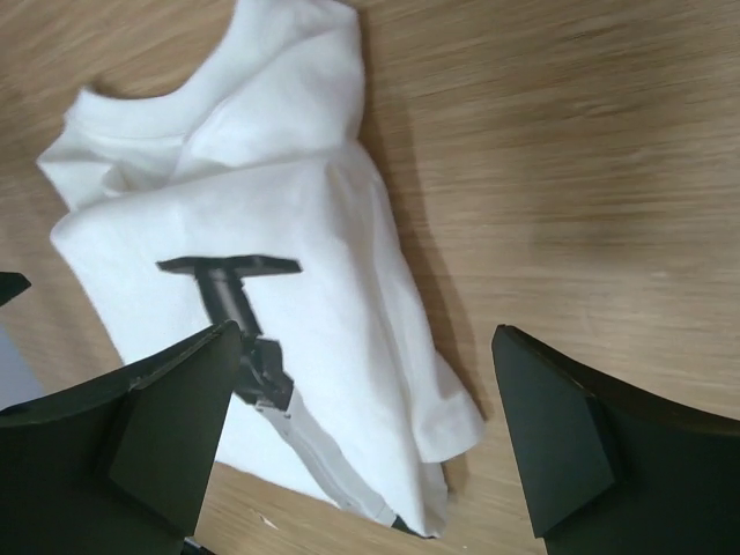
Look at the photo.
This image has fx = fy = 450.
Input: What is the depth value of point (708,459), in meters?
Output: Around 0.054 meters.
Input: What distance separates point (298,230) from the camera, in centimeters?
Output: Looks like 17.8 centimeters.
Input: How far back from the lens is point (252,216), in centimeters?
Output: About 18.9 centimeters.
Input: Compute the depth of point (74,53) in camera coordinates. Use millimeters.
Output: Its depth is about 262 millimeters.
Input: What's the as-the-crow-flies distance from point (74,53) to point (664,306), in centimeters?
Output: They're about 32.8 centimeters apart.
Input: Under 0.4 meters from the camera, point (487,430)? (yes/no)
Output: Yes.
